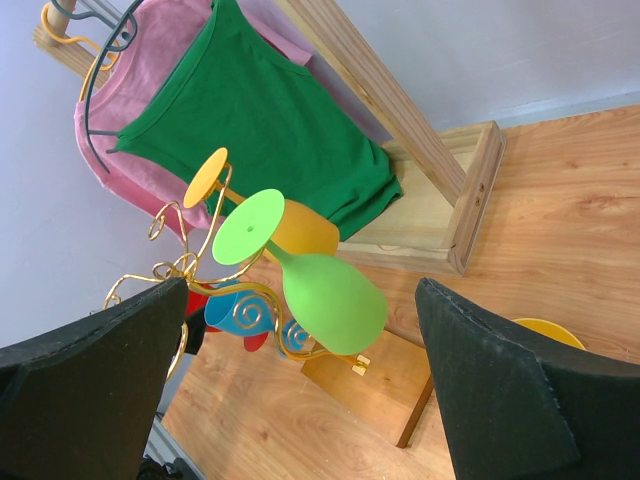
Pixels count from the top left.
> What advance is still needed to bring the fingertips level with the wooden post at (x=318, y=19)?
Approximately 32.5 centimeters.
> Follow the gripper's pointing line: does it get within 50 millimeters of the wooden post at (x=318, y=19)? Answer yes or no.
yes
